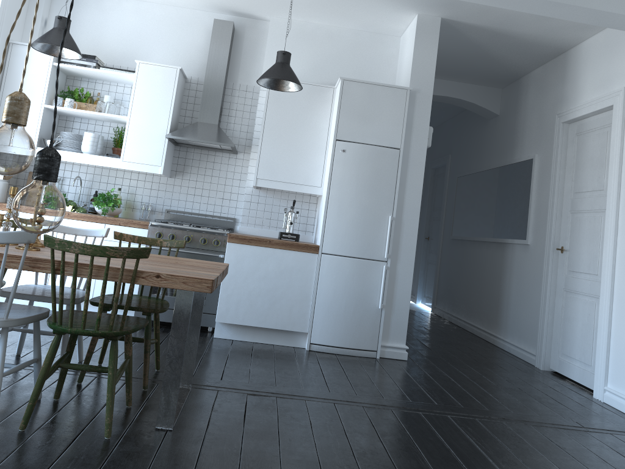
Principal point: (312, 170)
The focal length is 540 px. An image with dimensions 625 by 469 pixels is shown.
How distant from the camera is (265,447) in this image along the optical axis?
243 centimetres

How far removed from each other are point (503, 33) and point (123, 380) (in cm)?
439

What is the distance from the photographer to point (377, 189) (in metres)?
4.68

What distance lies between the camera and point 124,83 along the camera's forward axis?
5416 millimetres

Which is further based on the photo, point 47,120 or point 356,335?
point 47,120

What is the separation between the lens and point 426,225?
30.5 ft

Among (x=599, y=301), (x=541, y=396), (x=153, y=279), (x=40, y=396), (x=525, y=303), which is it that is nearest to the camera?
(x=153, y=279)

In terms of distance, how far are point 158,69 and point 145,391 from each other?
3096 mm

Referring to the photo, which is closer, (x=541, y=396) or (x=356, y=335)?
(x=541, y=396)

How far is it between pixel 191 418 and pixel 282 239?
2.66 m

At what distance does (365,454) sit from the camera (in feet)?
8.20

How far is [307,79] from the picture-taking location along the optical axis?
547cm

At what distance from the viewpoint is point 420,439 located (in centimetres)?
279

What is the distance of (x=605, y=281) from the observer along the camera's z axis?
424cm

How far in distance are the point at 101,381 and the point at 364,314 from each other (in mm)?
2239

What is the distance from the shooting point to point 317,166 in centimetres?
500

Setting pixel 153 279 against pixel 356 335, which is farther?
pixel 356 335

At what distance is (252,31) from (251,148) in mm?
1230

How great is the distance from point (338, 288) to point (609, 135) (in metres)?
2.66

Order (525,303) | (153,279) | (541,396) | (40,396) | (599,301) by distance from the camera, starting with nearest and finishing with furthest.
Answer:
(153,279)
(40,396)
(541,396)
(599,301)
(525,303)

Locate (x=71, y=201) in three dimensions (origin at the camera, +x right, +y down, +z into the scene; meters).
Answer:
(-2.22, 0.28, 4.96)

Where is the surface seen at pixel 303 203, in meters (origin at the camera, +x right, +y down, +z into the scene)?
(-0.09, 0.33, 5.33)

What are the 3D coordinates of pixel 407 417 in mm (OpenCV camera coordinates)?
(550, 1431, 3114)
